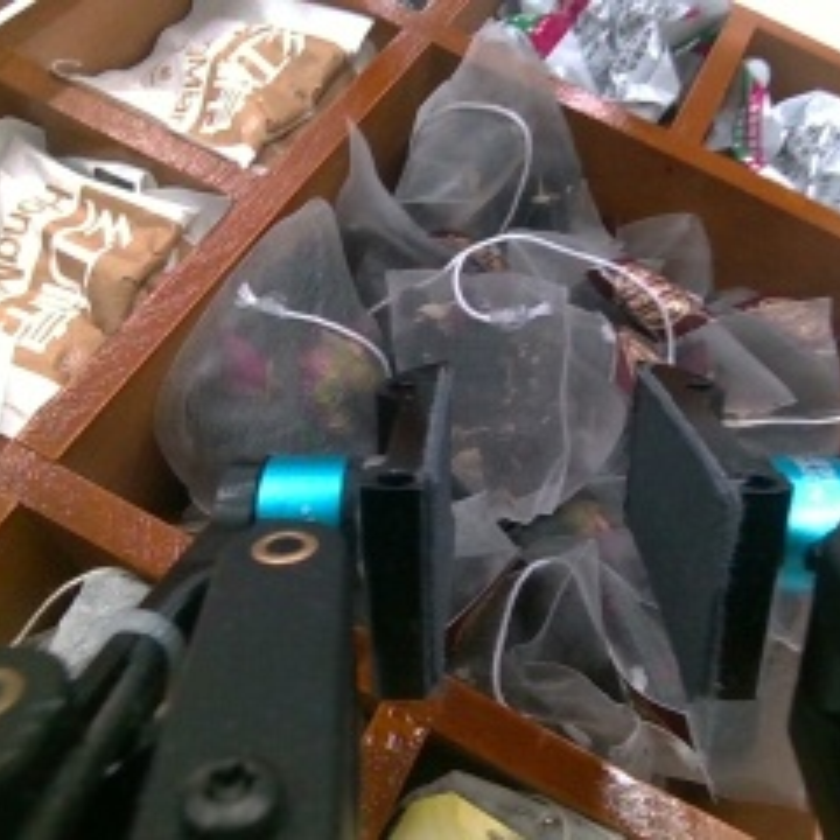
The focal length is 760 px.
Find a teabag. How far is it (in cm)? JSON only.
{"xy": [278, 376], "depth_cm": 12.5}
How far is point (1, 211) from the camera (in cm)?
13.7
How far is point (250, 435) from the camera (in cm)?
12.0
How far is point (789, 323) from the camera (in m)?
0.15
